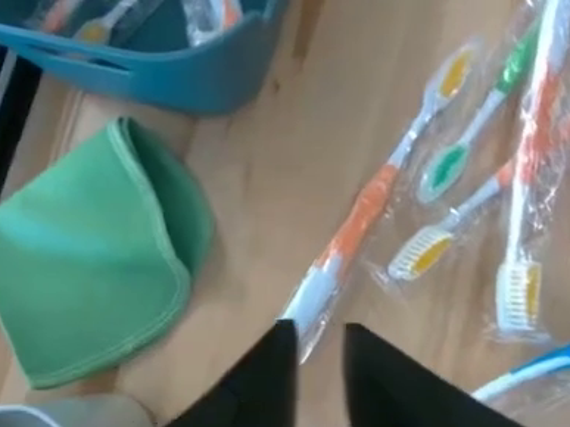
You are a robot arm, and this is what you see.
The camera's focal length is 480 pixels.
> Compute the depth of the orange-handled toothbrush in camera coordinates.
That's 22.6 cm.
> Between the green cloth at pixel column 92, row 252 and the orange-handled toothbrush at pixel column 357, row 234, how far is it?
Best guess: 12.6 cm.
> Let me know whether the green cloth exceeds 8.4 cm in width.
yep
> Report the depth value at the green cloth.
The green cloth sits about 22.6 cm away.
